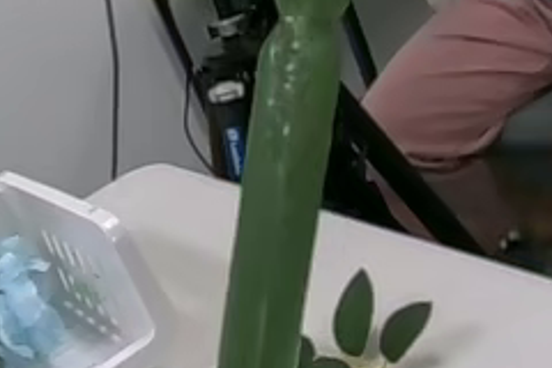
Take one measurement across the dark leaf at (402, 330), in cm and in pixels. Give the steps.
Physical span ≈ 4.0 cm
Opposite edges: (382, 351), (429, 304)
Apparent span = √((429 - 382)² + (351 - 304)²) = 66 px
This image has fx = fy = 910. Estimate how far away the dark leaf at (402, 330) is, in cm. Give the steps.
Depth = focal length · physical span / apparent span = 910 · 4.0 / 66 = 55.2 cm
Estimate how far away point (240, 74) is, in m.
1.087
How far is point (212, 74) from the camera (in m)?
1.126
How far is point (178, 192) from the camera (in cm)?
95.8
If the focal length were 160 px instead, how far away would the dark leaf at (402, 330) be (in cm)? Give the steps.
Depth = focal length · physical span / apparent span = 160 · 4.0 / 66 = 9.7 cm
